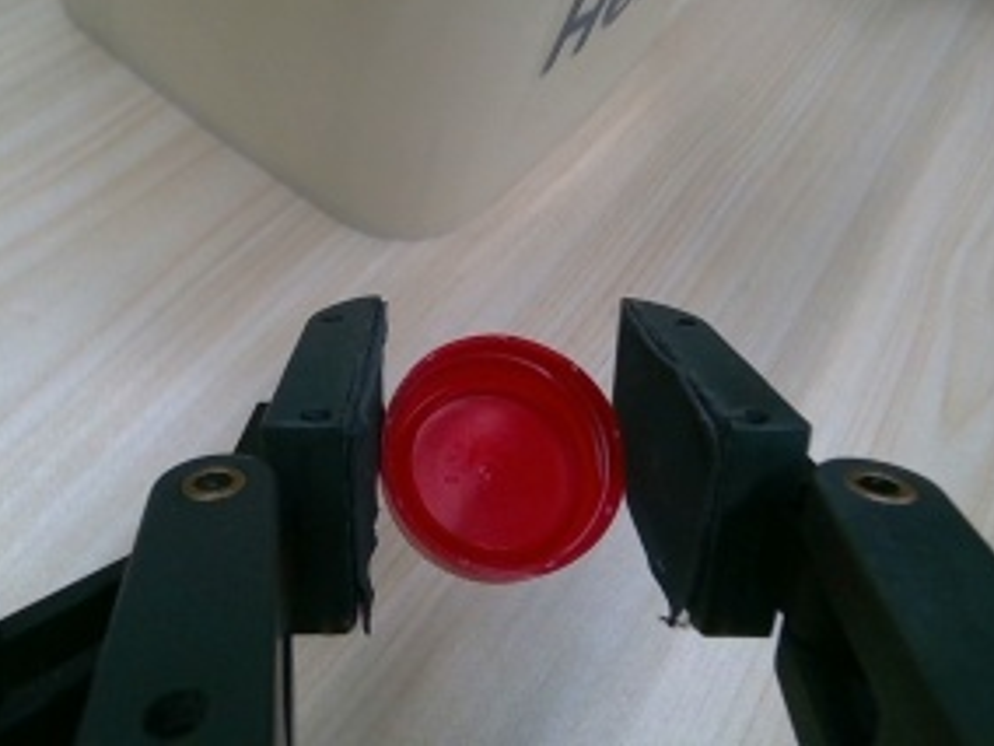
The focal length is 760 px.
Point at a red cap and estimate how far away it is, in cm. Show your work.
Location: (502, 450)
Edges: (502, 337), (502, 579)
Span in pixels = 579 − 337 = 242 px
Real span ≈ 3.1 cm
Depth = focal length × real span / span in pixels = 760 × 3.1 / 242 = 9.7 cm
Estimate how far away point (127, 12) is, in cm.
18.4
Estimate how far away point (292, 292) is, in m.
0.175
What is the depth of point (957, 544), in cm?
6.2
